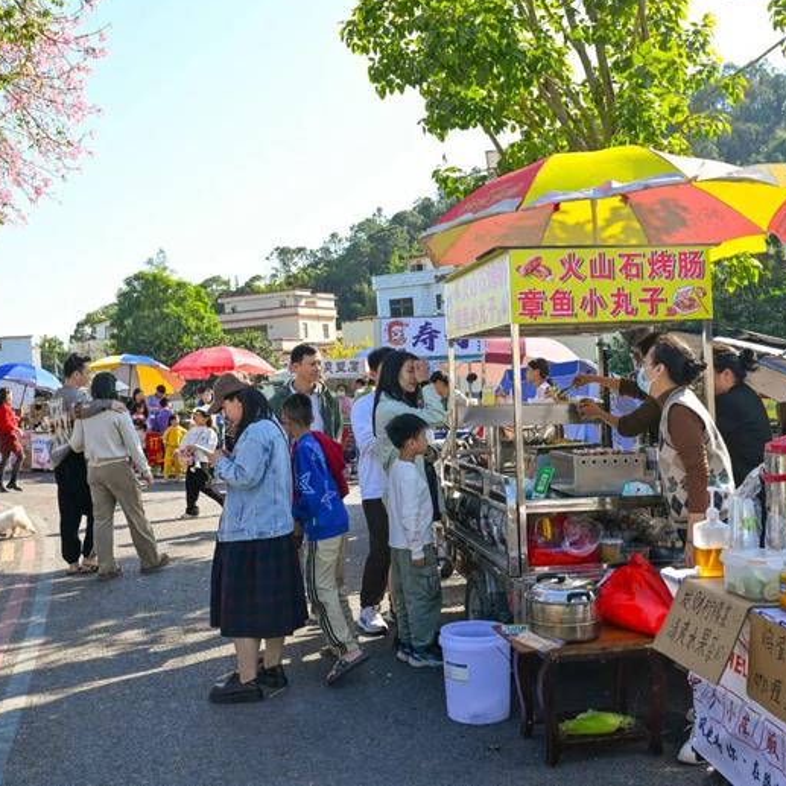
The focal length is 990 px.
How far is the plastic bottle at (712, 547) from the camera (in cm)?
406.2
